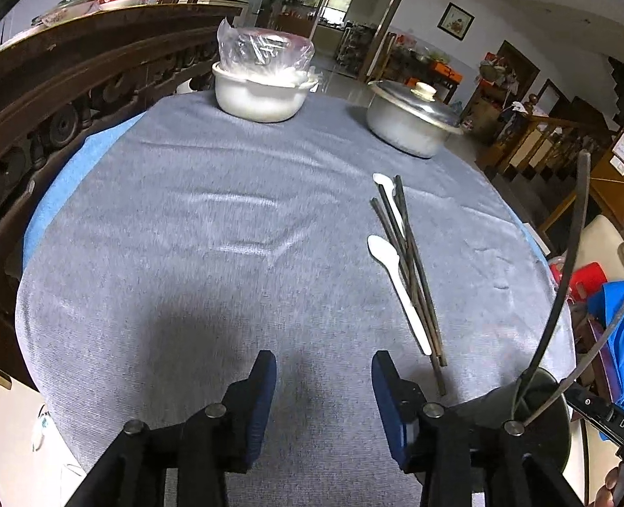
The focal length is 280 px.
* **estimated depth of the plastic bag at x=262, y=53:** 33 centimeters.
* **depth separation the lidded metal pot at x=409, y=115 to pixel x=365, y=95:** 270 centimeters.
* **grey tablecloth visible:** Yes.
